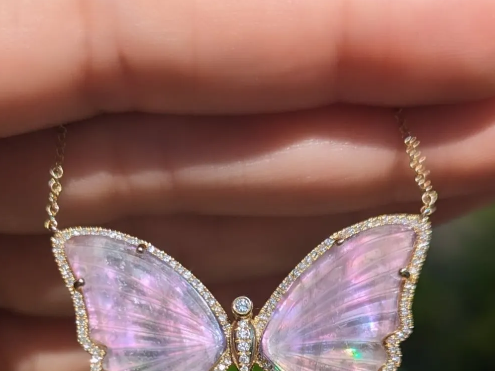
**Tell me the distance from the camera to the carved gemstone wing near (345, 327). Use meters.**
0.092

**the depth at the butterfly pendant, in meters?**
0.093

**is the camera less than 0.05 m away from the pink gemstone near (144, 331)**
no

